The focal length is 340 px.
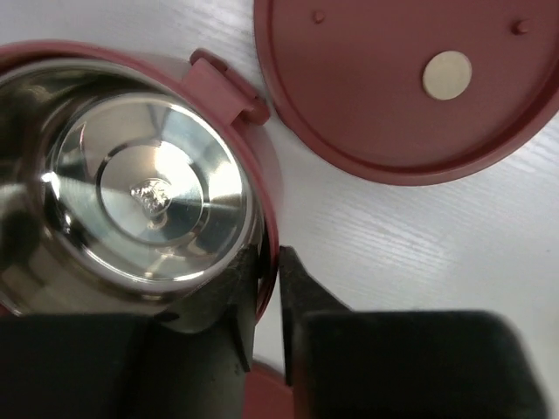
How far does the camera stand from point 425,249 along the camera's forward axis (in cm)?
19.9

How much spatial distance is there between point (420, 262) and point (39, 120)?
0.708 feet

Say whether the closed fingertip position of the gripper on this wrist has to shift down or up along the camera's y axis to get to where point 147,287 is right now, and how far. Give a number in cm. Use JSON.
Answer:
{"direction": "down", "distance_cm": 2.7}

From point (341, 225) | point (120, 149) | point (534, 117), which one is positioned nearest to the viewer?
point (534, 117)

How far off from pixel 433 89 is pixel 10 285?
23.4 cm

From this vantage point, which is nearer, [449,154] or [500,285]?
[449,154]

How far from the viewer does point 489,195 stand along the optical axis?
186 mm

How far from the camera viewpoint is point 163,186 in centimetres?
18.2

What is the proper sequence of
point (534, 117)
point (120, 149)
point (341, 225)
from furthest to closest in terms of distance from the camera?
point (341, 225)
point (120, 149)
point (534, 117)

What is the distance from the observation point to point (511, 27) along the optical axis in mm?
148

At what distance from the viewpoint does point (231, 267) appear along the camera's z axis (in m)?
0.11

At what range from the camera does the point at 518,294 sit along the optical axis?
20.8cm

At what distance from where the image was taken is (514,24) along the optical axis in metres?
0.15

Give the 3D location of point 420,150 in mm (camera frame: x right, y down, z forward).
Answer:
(68, -31, 167)

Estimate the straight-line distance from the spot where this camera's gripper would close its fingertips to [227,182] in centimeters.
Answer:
5.0

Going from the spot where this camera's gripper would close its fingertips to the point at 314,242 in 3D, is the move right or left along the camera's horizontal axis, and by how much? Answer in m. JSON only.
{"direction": "right", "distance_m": 0.025}

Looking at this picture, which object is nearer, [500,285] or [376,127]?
[376,127]

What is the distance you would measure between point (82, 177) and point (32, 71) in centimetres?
5.9

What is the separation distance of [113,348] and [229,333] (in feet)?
0.13

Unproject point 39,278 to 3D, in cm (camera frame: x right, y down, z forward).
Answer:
(-13.2, 3.5, 18.4)

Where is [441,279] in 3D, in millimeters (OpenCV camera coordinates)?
(97, 40, 206)

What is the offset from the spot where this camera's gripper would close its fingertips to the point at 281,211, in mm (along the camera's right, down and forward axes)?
(6, -18, 44)

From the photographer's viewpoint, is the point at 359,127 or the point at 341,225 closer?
the point at 359,127

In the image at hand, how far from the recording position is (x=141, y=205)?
18.6cm

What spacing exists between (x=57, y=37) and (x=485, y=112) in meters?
0.21

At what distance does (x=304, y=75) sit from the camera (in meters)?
0.16

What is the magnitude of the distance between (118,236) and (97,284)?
3.0 cm
